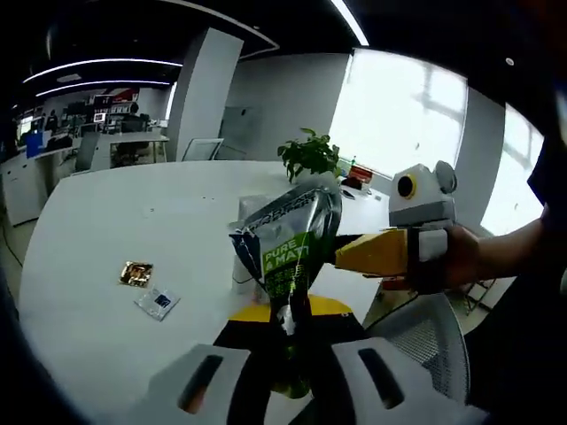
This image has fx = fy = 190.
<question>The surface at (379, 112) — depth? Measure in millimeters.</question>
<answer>The depth is 2028 mm.</answer>
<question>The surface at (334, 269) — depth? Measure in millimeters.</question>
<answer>The depth is 450 mm.</answer>
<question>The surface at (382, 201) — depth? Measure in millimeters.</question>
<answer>The depth is 1386 mm.</answer>
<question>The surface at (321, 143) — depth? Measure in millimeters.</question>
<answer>The depth is 1038 mm.</answer>
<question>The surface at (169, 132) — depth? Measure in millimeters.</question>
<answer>The depth is 2448 mm.</answer>
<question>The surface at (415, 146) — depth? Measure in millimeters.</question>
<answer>The depth is 1857 mm.</answer>
